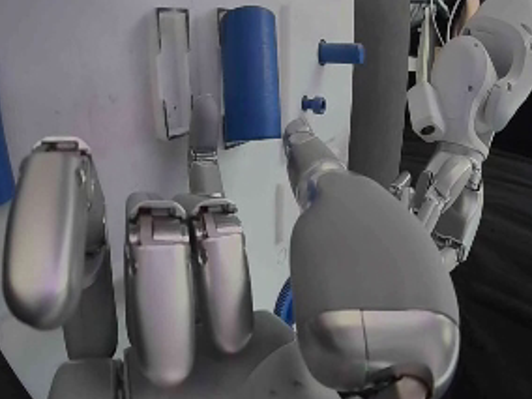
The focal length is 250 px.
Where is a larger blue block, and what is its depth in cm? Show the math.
Position in the image: (251, 73)
Opposite edges: (223, 77), (277, 75)
Apparent size = √((277 − 223)² + (77 − 75)²) = 54 px
Real size ≈ 2.9 cm
Depth = focal length × real size / apparent size = 250 × 2.9 / 54 = 13.4 cm
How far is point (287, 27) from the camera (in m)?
0.194
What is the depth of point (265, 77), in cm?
12.8
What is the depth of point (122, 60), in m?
0.117
